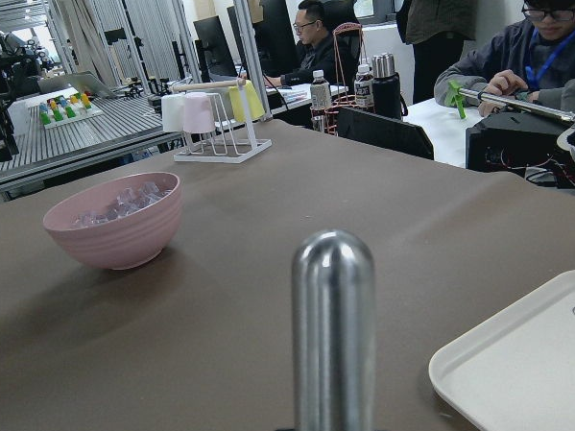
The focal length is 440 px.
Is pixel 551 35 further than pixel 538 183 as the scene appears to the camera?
Yes

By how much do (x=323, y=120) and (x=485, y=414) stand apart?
0.995m

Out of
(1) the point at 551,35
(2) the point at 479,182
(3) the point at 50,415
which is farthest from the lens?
(1) the point at 551,35

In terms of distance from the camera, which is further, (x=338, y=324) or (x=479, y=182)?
(x=479, y=182)

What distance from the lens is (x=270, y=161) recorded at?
0.987m

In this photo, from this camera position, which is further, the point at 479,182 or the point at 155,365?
the point at 479,182

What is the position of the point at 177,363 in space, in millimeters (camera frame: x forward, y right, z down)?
(444, -110, 147)

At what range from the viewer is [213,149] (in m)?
1.097

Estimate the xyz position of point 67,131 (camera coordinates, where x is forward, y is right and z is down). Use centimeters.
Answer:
(218.0, -107.3, -41.3)

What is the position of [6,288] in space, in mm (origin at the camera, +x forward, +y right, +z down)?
(671, -422, 110)

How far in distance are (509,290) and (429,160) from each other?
40.0 cm

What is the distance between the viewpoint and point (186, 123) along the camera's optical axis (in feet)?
3.429

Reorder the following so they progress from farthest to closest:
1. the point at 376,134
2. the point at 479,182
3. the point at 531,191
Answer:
the point at 376,134 > the point at 479,182 > the point at 531,191

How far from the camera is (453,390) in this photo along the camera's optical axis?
0.347m

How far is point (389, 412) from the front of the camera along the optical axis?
0.343 m

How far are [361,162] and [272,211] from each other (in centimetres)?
23.4

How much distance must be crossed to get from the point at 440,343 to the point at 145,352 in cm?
29.6

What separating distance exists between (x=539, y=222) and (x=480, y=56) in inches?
46.44

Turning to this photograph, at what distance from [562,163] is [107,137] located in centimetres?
162.4

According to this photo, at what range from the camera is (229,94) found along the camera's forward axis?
1.039m

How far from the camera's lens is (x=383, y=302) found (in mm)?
465

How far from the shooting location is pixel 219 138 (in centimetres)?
125.2

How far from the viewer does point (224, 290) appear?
1.799ft
